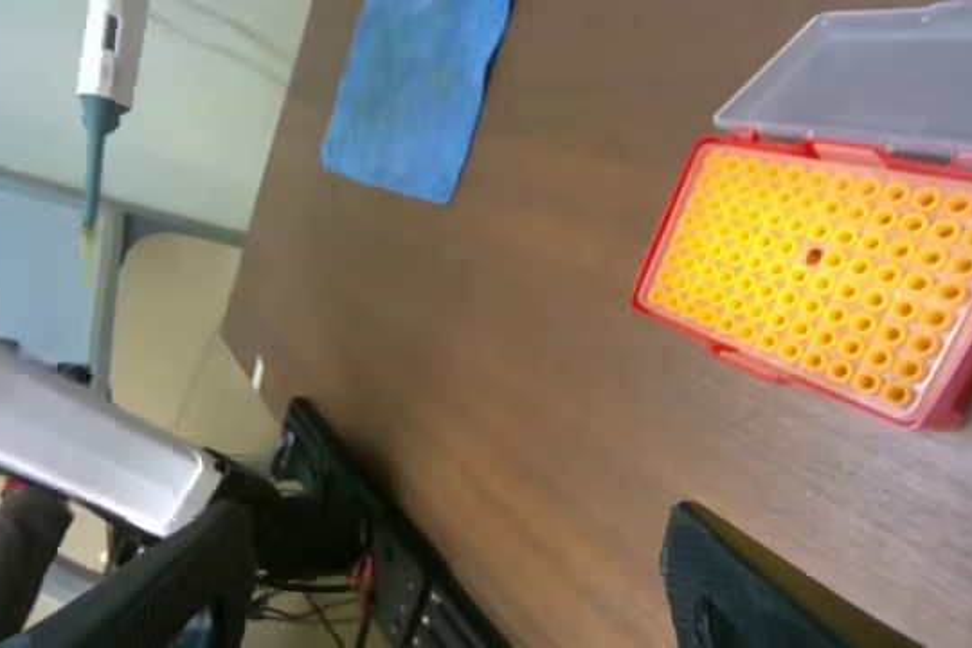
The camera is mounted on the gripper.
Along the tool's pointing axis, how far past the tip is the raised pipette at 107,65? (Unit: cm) 34.0 centimetres
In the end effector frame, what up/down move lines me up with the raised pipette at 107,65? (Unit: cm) up: 4.4 centimetres
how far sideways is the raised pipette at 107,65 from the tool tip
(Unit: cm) left: 23.5 centimetres
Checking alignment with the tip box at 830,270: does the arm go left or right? right
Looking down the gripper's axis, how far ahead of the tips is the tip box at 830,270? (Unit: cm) 13.1 centimetres
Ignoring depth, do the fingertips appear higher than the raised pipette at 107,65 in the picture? no
